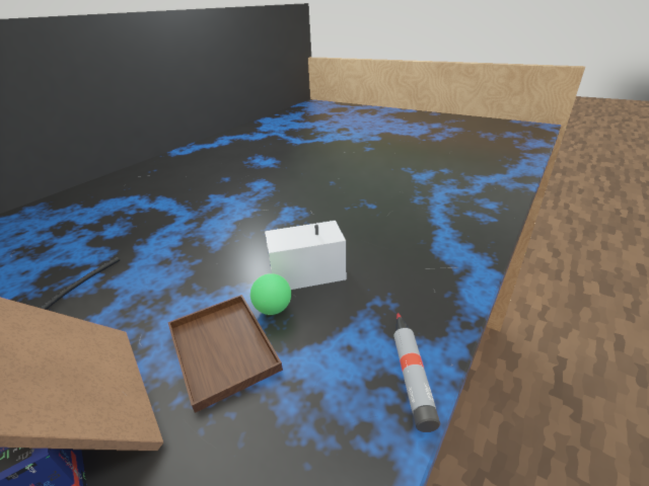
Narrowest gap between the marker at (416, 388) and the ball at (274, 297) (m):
0.102
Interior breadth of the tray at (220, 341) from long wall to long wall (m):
0.070
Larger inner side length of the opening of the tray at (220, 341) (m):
0.096
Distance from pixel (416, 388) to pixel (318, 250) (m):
0.161
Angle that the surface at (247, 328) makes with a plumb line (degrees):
90
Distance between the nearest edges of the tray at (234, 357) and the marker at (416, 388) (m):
0.097
